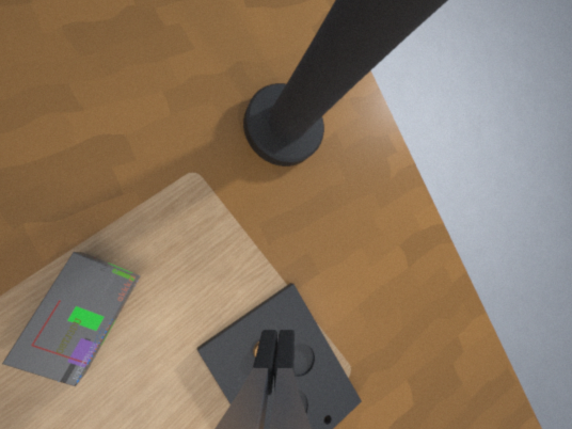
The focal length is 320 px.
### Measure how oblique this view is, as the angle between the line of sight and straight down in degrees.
20 deg

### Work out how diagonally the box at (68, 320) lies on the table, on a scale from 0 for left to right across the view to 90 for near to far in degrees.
65 deg

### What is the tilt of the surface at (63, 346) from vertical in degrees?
90 deg

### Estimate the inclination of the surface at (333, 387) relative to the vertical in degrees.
90 deg

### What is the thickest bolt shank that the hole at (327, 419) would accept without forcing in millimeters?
9 mm

